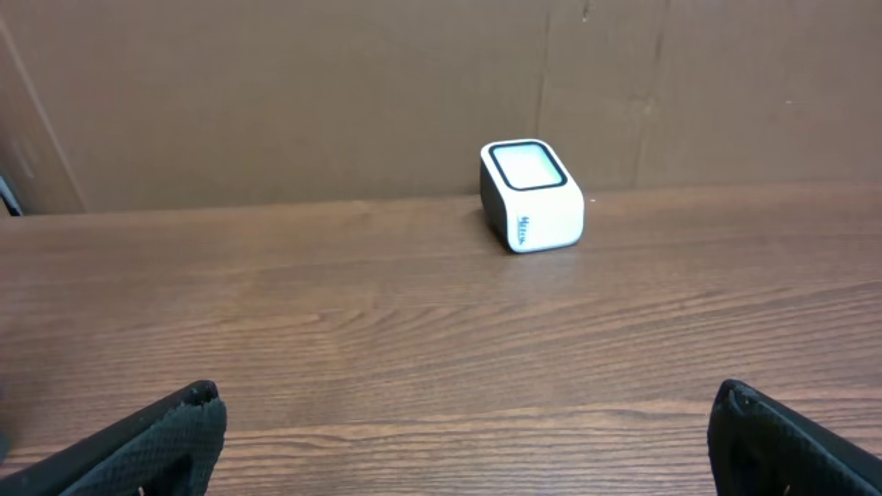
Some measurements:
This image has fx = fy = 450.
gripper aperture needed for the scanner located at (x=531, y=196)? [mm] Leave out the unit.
107
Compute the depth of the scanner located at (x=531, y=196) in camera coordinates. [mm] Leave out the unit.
466
